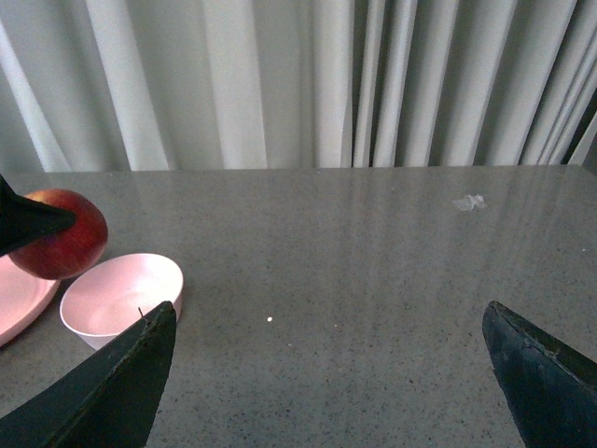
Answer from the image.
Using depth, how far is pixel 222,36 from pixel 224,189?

0.254 m.

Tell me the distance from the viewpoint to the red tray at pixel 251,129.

No red tray visible.

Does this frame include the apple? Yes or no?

Yes.

